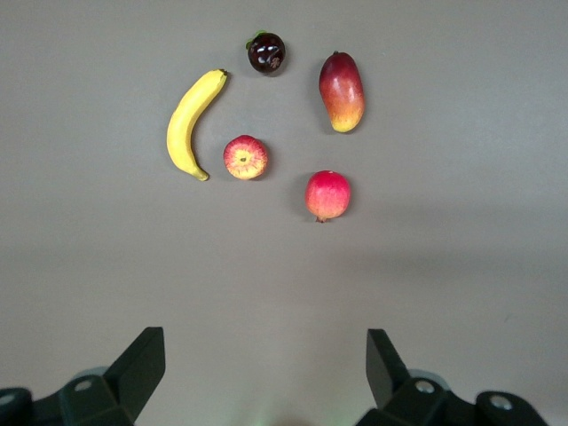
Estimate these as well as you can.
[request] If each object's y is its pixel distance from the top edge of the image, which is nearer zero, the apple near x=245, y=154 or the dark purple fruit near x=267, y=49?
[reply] the dark purple fruit
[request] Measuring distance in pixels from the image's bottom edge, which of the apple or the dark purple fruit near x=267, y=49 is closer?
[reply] the apple
